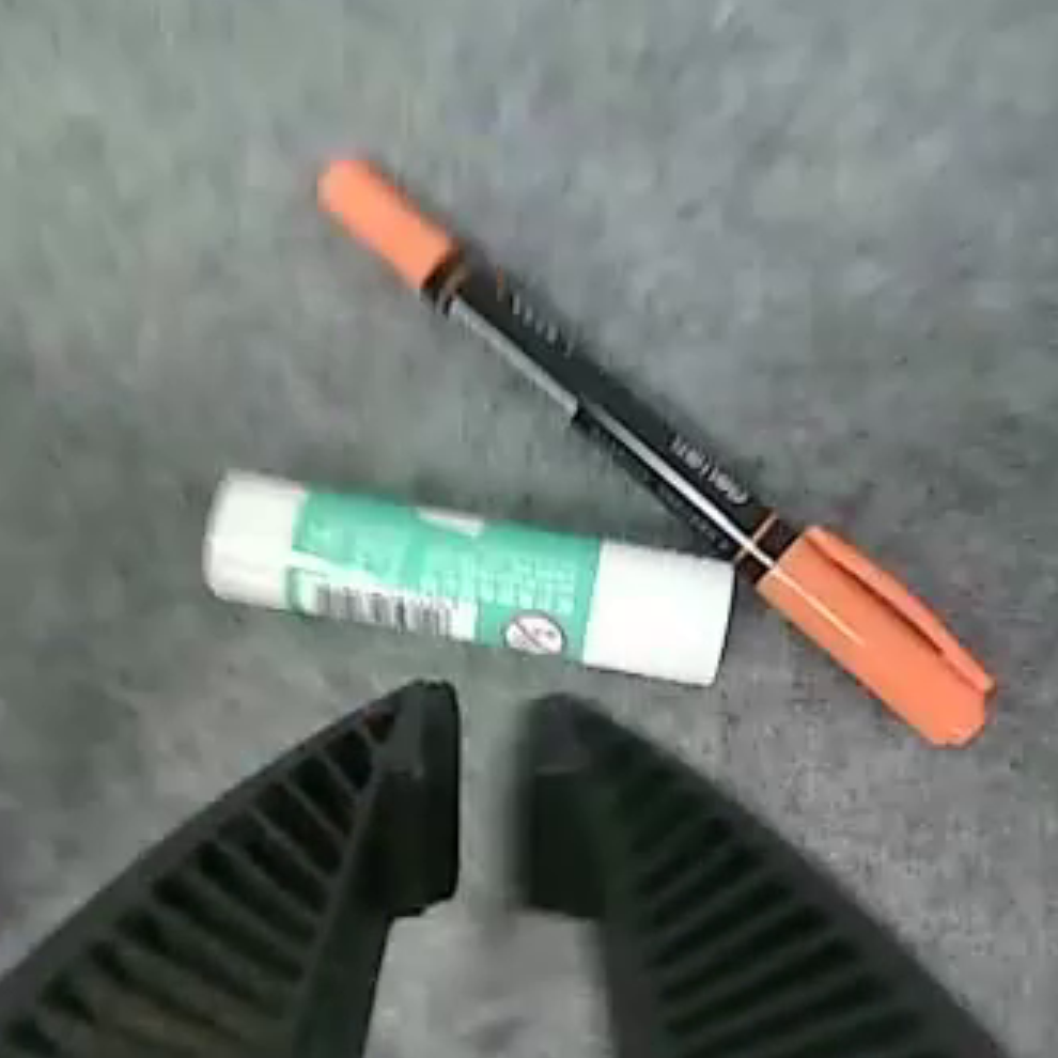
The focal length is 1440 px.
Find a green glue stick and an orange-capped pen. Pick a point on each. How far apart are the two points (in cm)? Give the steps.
Green glue stick: at (466, 581), depth ≈ 23.3 cm
Orange-capped pen: at (649, 450), depth ≈ 24.8 cm
Gap across the image ≈ 3.7 cm
Depth gap = 24.8 − 23.3 = 1.5 cm
Total distance = √(gap across the image² + depth gap²) = √(3.7² + 1.5²) = 4.0 cm
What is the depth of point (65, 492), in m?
0.255
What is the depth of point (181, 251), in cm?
26.6
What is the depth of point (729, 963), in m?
0.097
